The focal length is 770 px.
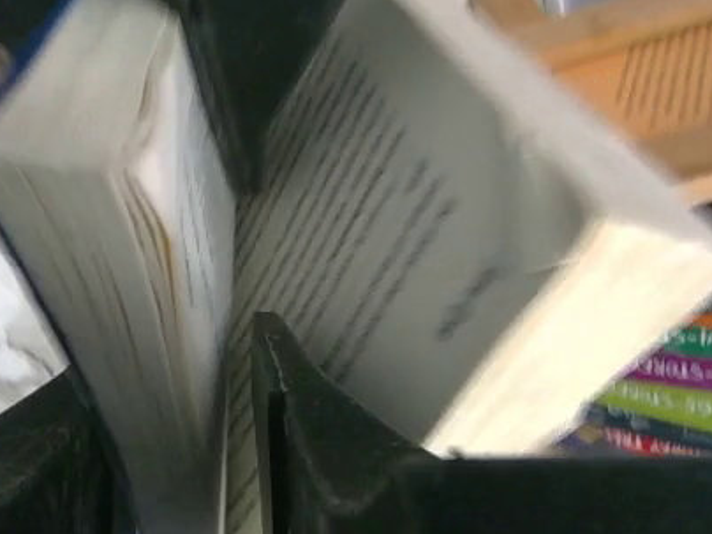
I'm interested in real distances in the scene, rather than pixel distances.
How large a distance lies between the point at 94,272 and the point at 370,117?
0.06 meters

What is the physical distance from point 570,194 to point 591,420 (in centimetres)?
35.1

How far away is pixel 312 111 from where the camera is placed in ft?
0.47

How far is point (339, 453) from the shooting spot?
8.0cm

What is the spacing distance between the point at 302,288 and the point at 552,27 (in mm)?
292

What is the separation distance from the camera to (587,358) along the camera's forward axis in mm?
114

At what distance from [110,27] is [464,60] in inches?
2.07

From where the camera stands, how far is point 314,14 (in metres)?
0.11

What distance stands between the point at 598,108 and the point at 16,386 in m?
0.27

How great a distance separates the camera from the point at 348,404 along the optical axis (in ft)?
0.32

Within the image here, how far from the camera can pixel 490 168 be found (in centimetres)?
10.9

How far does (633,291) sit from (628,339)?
0.01 m

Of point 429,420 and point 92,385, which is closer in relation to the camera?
point 92,385

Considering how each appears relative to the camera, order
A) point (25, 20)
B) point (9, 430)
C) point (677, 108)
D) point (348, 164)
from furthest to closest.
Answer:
point (677, 108)
point (348, 164)
point (25, 20)
point (9, 430)

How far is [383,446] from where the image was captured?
8.3 centimetres

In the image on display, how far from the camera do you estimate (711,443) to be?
1.272 ft

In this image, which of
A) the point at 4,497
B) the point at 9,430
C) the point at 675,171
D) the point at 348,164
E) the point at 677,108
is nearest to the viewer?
the point at 4,497

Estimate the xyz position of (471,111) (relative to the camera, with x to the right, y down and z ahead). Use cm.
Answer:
(1.6, -2.2, 11.3)

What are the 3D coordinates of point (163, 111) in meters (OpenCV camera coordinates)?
(-0.024, -0.019, 0.091)

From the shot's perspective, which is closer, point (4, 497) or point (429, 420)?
point (4, 497)

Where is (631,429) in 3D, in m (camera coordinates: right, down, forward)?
(0.136, 0.081, 0.414)

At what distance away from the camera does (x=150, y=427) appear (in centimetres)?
10.1

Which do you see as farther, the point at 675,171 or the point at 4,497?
the point at 675,171
